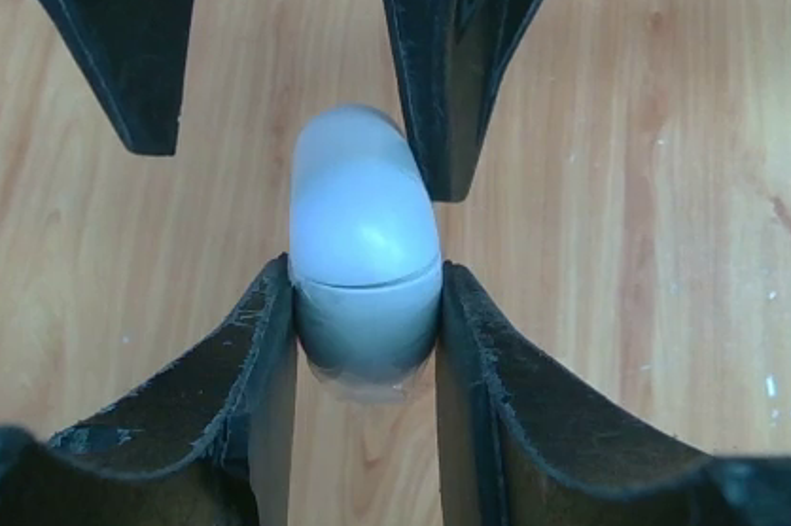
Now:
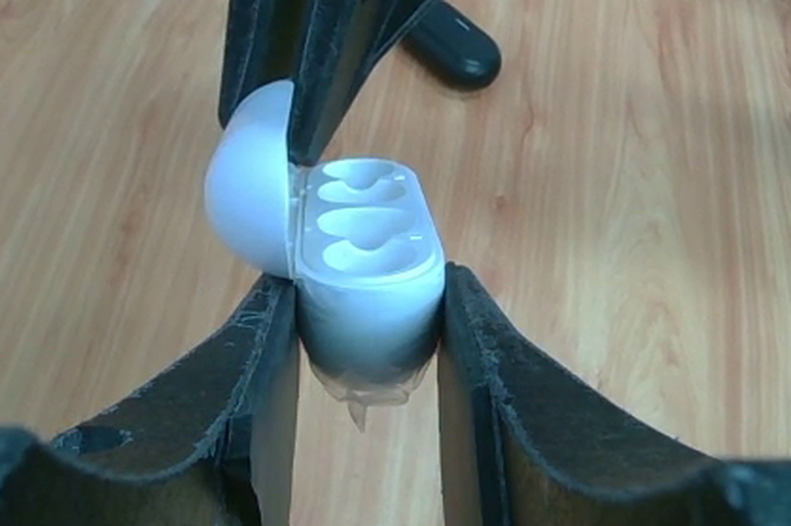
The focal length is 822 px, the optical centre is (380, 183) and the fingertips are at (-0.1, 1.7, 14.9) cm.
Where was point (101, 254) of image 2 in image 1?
[258, 162]
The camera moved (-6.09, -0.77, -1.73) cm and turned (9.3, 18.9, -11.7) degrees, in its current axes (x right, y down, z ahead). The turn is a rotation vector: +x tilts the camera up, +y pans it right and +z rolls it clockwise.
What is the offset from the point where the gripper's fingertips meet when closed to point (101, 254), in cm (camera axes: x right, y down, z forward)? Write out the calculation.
In image 1: (258, 162)
Lens distortion: small
Without the rotation = (258, 162) rotated by (-9.3, -18.9, 11.7) degrees = (-52, 244)
Shift in x = -52 - 101 = -153 px
Pixels from centre = -52 - 380 = -432 px
Depth = (focal length * move right - pixels from centre * move ahead) / shift = (822 * (-6.09) - (-432) * (-1.73)) / (-153) = (-5005.98 - 747.36) / (-153) = -5753.34 / (-153) = 37.6 cm
Right of the camera = (x - centre x) * depth / focal length = (101 - 380) * 37.6 / 822 = -12.8 cm
Down from the camera = (y - centre y) * depth / focal length = (254 - 183) * 37.6 / 822 = 3.2 cm
From the fingertips = (right, down, depth) - fingertips = (-12.8, 3.2, 37.6) - (-0.1, 1.7, 14.9) = (-12.7, 1.5, 22.7) cm
Would closing now pinch that exact spot? no
